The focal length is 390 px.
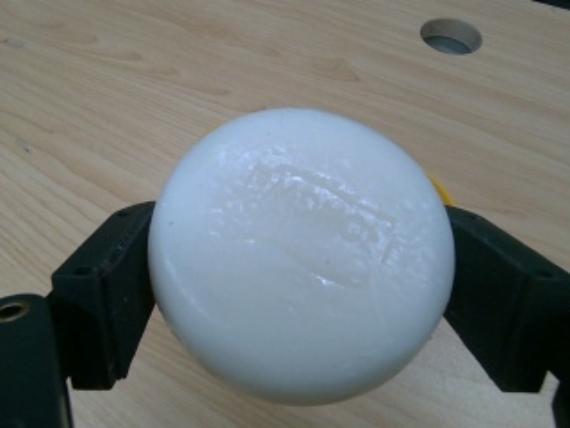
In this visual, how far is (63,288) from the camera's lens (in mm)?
64

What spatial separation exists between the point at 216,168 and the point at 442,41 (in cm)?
33.2

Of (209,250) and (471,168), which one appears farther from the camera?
(471,168)

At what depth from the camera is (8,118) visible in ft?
0.879

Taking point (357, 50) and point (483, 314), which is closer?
point (483, 314)

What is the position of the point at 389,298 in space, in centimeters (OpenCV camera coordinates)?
(1.9, 1.6, 7.4)

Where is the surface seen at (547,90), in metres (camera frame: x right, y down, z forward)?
(0.195, -0.092, 0.300)

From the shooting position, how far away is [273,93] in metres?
0.289

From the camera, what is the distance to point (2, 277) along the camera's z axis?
8.06 inches

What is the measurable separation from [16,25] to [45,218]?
0.217 m

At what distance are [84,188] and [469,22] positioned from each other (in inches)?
13.34

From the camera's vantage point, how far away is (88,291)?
0.064m

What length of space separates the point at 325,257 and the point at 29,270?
7.98 inches

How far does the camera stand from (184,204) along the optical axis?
0.079 m

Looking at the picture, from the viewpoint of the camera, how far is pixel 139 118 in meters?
0.271

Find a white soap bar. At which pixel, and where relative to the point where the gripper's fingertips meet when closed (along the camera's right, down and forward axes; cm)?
[301, 254], offset (0.2, 0.1, -3.8)

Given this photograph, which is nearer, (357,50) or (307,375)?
(307,375)

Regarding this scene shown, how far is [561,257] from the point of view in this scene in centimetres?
22.6
